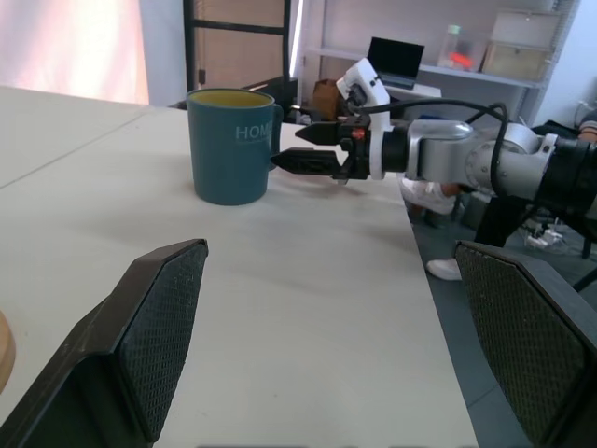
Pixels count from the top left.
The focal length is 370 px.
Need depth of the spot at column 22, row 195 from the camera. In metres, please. 0.347
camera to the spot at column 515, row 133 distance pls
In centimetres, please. 31.6
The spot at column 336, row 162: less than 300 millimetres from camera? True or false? False.
